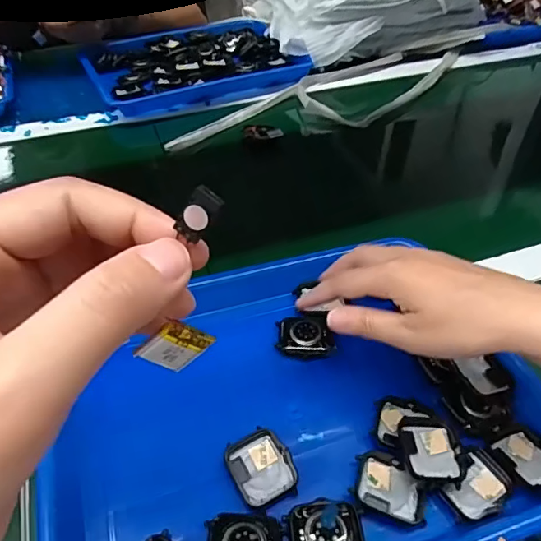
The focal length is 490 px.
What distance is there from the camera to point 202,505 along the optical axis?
0.993 ft

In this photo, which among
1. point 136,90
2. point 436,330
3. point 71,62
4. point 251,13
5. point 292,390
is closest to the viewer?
point 436,330

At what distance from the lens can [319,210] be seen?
1.163 meters

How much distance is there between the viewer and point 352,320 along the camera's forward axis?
0.315 meters

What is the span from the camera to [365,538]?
0.932 feet

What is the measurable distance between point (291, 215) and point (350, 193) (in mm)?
994

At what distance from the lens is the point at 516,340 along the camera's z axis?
0.868 feet

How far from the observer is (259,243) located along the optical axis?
110.5cm

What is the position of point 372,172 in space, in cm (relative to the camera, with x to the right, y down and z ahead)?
(41.8, -40.1, 199.8)

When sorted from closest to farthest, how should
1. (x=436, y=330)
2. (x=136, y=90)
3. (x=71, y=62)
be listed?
(x=436, y=330)
(x=136, y=90)
(x=71, y=62)

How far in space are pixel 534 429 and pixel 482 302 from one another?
0.381ft

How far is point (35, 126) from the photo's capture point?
0.659 metres

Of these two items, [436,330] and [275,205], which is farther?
[275,205]

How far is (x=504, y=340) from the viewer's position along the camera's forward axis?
267mm

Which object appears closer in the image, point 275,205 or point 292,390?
point 292,390

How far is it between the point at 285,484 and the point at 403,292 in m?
0.139

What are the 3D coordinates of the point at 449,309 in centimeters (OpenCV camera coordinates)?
(10.2, 2.2, 27.9)

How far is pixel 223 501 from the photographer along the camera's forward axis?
0.305 m

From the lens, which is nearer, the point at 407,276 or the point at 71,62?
the point at 407,276

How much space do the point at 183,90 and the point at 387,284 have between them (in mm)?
529

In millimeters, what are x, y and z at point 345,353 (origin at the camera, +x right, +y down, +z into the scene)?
(57, 63, 369)

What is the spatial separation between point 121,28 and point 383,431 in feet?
2.575

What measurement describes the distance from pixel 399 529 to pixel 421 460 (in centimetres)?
4.2
